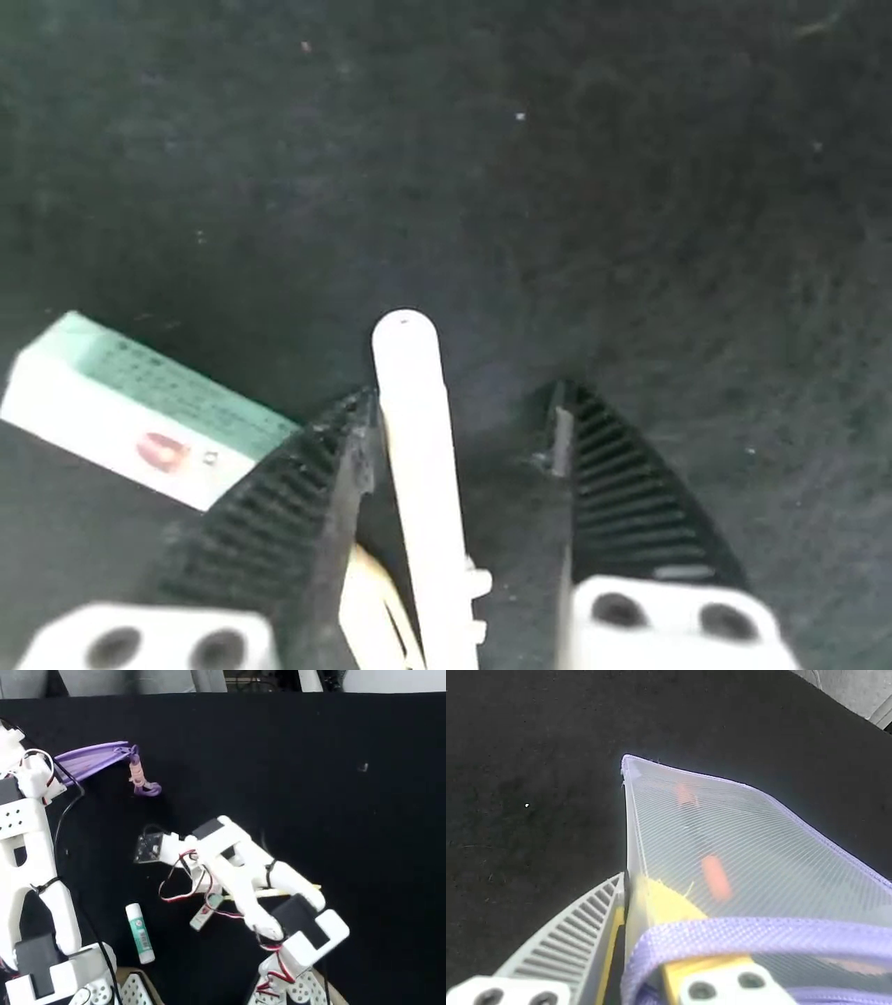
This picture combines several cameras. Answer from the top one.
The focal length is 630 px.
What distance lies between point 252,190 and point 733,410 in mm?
99

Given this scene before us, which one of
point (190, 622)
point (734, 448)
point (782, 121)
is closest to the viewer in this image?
point (190, 622)

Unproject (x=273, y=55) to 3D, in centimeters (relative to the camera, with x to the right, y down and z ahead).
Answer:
(-2.6, -4.2, 9.9)

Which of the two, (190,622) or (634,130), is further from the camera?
(634,130)

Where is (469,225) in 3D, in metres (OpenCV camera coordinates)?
(0.005, -0.018, 0.110)

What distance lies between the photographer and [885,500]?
0.131 metres

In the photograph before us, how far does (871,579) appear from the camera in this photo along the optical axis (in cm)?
14.1

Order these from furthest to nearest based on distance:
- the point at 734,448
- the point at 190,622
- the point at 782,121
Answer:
the point at 734,448 → the point at 782,121 → the point at 190,622

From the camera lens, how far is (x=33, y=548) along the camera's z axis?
155mm

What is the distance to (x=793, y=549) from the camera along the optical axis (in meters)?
0.139

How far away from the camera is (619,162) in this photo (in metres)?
0.103

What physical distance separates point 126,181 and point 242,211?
0.020 metres

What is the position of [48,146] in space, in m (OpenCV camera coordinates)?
(-0.066, -0.031, 0.107)

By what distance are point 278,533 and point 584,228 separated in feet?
0.229

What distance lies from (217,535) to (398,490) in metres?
0.046

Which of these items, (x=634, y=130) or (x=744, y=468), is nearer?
(x=634, y=130)

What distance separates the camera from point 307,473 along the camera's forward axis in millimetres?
104

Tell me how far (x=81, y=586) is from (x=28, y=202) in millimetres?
101

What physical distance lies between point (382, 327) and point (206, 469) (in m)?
0.041

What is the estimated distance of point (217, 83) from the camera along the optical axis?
10.1 centimetres

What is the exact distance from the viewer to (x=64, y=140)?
0.107 m

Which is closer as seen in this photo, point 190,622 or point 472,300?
point 190,622

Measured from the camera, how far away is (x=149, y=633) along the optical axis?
0.244 feet
